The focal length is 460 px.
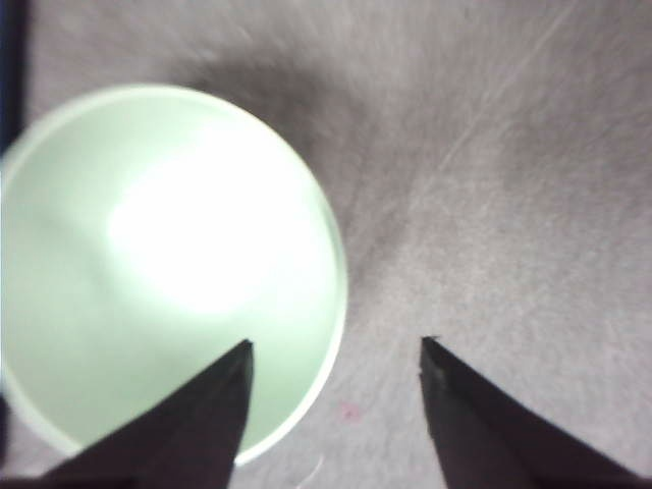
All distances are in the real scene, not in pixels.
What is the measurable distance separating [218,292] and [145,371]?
0.150ft

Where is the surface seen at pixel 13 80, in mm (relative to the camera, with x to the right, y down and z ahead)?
(-147, -74, 211)

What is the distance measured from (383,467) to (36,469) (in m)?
0.18

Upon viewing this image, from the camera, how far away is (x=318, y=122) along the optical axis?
200 millimetres

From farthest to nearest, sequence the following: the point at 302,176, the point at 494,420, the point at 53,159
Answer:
the point at 53,159, the point at 302,176, the point at 494,420

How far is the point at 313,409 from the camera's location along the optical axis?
0.698ft

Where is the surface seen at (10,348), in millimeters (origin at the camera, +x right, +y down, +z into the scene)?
(-120, 39, 171)

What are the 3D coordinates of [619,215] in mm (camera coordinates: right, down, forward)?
(117, -11, 189)

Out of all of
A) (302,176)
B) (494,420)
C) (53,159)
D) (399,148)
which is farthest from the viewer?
(399,148)

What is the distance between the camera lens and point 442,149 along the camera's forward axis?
0.20 meters

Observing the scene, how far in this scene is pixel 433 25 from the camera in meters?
0.19

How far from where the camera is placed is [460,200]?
196 mm

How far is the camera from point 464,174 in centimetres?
19.5

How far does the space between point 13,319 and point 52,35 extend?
0.13 meters

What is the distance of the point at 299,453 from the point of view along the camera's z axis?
0.21 meters

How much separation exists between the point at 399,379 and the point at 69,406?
0.13m

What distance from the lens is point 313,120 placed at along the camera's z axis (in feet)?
0.66

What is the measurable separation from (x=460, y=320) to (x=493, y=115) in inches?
3.45

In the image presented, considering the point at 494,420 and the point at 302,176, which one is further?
the point at 302,176

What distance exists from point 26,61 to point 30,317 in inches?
4.69

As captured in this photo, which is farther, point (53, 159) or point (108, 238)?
point (108, 238)

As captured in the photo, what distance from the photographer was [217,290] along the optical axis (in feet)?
0.70

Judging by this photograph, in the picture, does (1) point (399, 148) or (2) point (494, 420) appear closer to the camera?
(2) point (494, 420)
